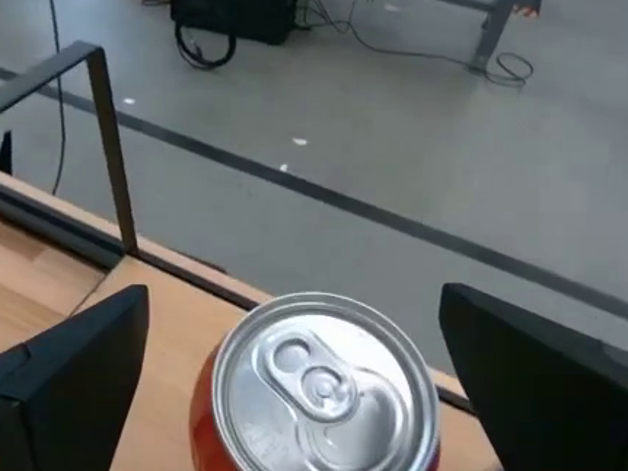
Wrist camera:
Calculate the tool-frame translation, excluding approach, that aligns the gripper with the red can. No need to be exact.
right: 1 cm; down: 2 cm
How much distance separates the camera from the red can? No need to be exact.
11 cm
